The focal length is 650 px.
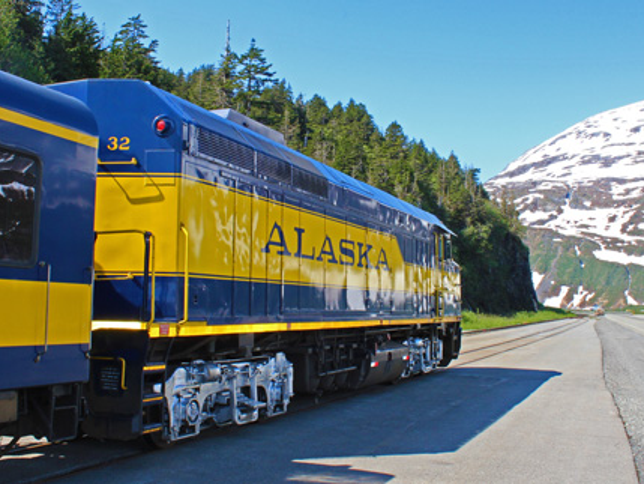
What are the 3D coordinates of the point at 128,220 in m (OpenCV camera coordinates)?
(-2.09, -0.24, 7.00)

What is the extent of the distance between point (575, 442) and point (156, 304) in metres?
5.57

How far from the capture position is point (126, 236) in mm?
6973

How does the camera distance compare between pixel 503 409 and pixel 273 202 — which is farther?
pixel 503 409

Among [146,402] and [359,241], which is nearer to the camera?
[146,402]

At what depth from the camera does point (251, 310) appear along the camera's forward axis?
8279mm

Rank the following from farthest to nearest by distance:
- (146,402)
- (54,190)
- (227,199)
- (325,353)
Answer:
(325,353)
(227,199)
(146,402)
(54,190)

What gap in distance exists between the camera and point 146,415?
670 cm

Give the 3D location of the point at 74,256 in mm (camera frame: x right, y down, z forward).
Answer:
(-2103, 121, 5501)

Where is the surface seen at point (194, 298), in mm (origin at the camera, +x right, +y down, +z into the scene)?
(-1404, 619, 7118)

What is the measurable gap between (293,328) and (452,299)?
9.61 m

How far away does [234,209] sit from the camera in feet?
26.3

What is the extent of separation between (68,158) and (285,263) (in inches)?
164

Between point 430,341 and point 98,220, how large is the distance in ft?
35.3

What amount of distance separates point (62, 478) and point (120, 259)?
7.29 ft

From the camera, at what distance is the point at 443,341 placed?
1733cm

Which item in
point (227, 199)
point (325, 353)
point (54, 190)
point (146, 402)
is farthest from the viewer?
point (325, 353)

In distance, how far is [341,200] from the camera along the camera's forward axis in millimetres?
11264

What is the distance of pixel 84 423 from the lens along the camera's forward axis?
658cm

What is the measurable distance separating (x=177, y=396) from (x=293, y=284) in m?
2.83

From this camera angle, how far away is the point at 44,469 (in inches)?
255

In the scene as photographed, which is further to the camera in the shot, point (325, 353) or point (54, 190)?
point (325, 353)

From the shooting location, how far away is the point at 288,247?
9370mm
